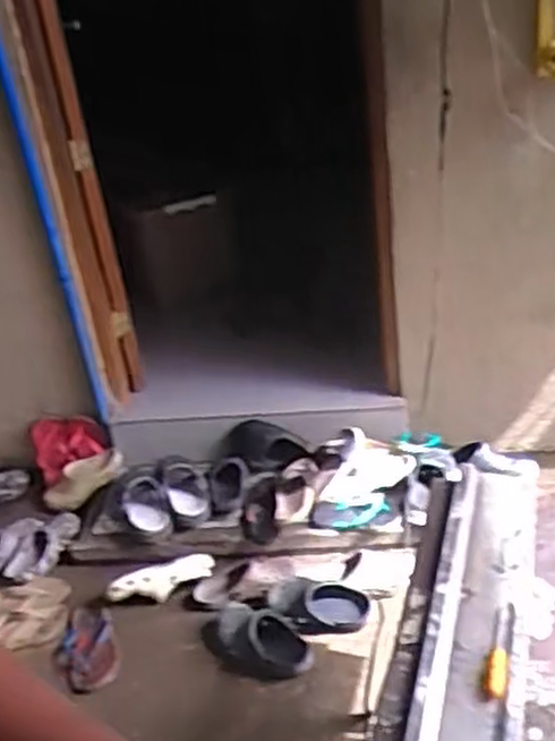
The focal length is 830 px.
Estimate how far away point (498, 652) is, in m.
1.28
